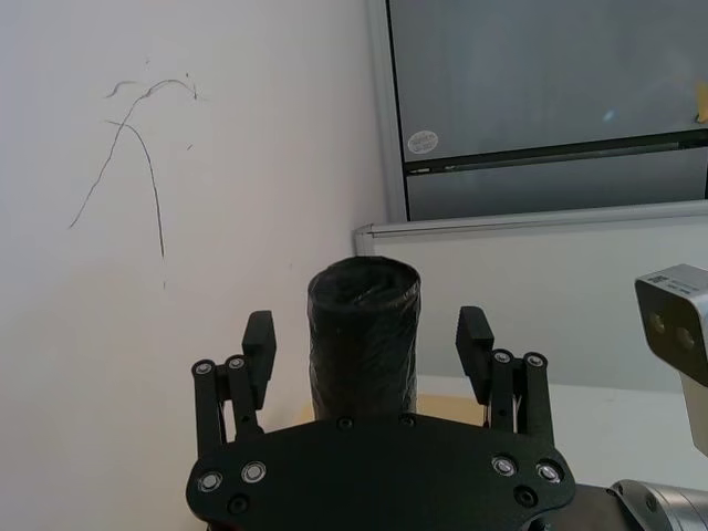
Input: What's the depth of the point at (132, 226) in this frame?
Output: 12.9 inches
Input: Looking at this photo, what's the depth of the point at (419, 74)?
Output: 43.2 inches
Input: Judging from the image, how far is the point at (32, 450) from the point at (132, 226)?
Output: 6.3 inches
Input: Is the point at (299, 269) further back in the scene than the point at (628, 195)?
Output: no
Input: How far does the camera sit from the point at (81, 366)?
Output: 11.7 inches
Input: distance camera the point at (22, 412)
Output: 10.1 inches
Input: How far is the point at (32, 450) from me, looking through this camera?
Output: 10.3 inches
